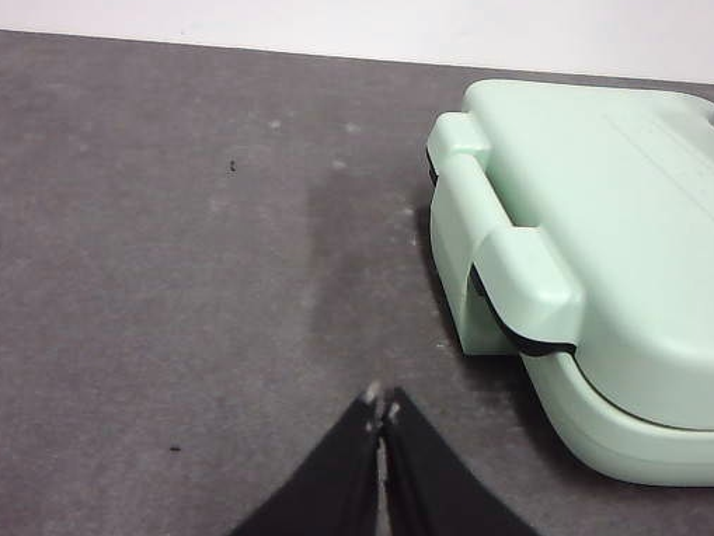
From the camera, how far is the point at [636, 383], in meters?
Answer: Along the camera's viewing axis, the point at [636, 383] is 0.204 meters out.
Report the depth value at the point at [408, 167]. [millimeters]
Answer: Measured from the camera, the point at [408, 167] is 474 millimeters away.
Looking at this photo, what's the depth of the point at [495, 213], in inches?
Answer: The camera is separated from the point at [495, 213] by 10.8 inches.
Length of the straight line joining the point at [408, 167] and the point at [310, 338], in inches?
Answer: The point at [408, 167] and the point at [310, 338] sit about 8.1 inches from each other.
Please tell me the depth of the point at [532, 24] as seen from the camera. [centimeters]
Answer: Along the camera's viewing axis, the point at [532, 24] is 69.2 centimeters out.
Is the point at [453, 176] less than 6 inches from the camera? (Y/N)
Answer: N
